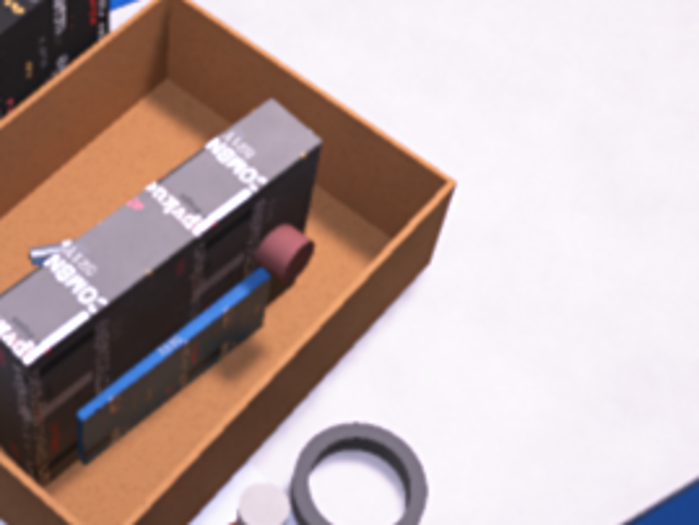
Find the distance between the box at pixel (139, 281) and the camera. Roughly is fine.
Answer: 94 centimeters
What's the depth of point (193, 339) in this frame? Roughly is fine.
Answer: 107 centimeters
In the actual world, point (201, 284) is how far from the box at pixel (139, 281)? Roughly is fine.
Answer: 9 centimeters
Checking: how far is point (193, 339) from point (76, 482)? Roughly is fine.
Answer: 14 centimeters
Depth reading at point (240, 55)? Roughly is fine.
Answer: 119 centimeters
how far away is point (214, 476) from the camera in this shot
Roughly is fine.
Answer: 105 centimeters
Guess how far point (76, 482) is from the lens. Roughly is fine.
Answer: 107 centimeters
